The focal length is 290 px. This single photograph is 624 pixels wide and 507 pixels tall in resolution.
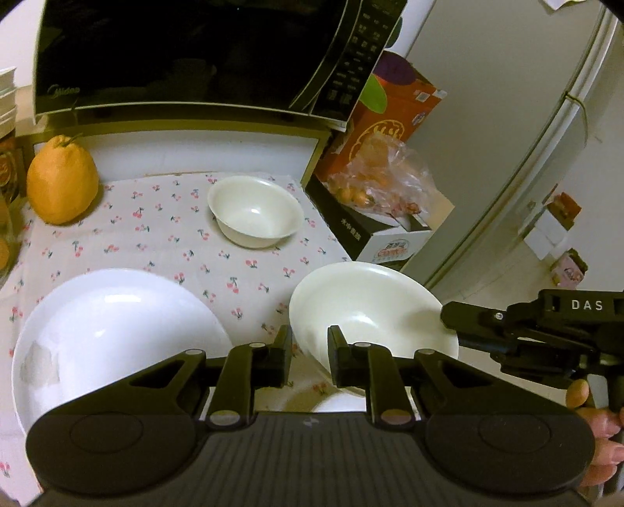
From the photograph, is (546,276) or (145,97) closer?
(145,97)

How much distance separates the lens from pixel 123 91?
199 mm

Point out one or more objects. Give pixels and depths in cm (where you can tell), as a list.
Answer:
- fridge [546,156]: 41.2 cm
- small white bowl [256,211]: 33.7 cm
- black microwave [195,55]: 21.0 cm
- wide white plate [113,332]: 16.9 cm
- large orange citrus fruit [61,185]
- white deep plate [371,312]: 21.6 cm

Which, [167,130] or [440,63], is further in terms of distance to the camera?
[440,63]

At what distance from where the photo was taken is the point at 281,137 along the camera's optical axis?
40.0 centimetres

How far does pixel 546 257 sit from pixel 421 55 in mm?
1994

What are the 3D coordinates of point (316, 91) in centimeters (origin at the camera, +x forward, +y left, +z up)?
(30.3, -0.6, 20.5)

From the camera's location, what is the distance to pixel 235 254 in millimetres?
286

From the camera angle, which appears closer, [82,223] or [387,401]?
[387,401]

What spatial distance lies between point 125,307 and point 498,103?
725 mm

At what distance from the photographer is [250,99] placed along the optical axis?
0.928 ft

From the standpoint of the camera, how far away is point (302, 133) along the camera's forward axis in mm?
411

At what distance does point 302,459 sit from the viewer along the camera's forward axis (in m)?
0.045

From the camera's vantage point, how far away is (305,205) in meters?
0.385

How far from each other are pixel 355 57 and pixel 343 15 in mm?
76

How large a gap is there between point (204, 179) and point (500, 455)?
0.387 meters

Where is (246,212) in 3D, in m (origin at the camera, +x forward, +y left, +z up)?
(0.332, 0.076, 0.059)

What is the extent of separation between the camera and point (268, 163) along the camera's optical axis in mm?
426
